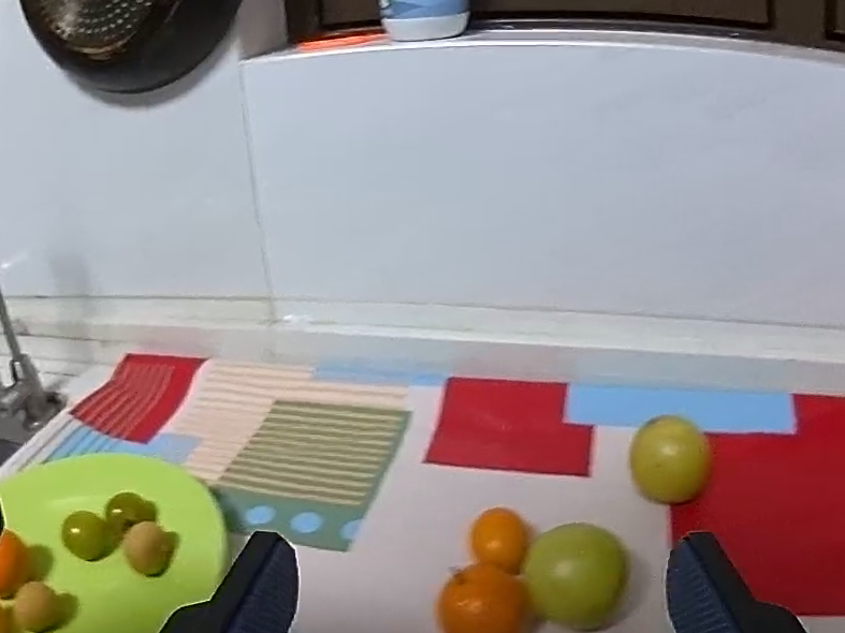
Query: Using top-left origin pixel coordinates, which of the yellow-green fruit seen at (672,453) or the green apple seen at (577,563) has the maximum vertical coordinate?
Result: the green apple
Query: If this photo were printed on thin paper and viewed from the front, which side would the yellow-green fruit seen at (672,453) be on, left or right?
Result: right
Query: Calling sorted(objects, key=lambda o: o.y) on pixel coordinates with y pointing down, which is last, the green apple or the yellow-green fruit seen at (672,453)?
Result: the green apple
